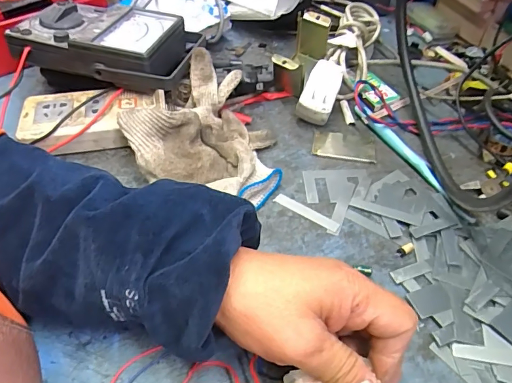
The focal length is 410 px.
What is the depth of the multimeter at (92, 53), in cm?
46.7
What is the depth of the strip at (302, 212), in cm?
38.4
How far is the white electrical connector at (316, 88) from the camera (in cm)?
46.5
